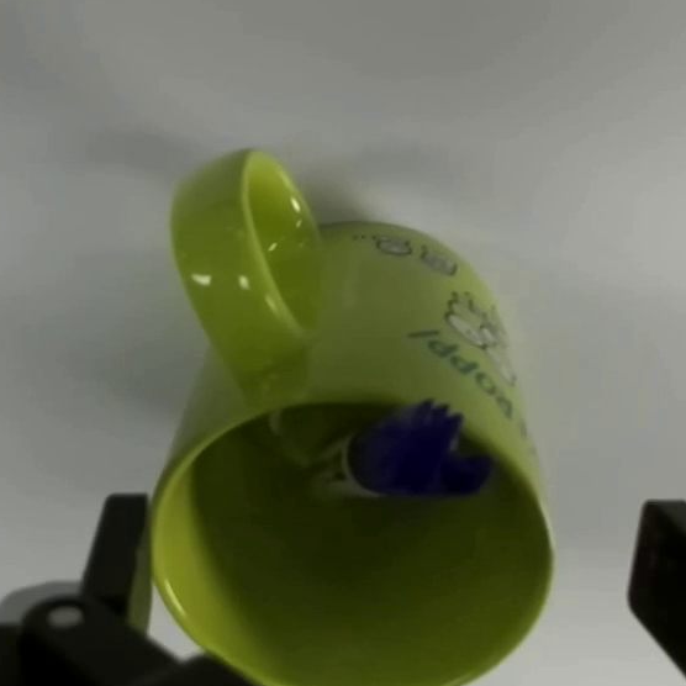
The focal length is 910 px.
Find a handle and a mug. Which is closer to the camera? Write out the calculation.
Handle: pixel (242, 228), depth ~ 17.8 cm
Mug: pixel (363, 599), depth ~ 23.8 cm
Depths: 17.8 < 23.8
Closer to the camera: handle
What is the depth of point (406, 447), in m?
0.154
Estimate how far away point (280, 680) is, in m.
0.217
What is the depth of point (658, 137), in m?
0.231
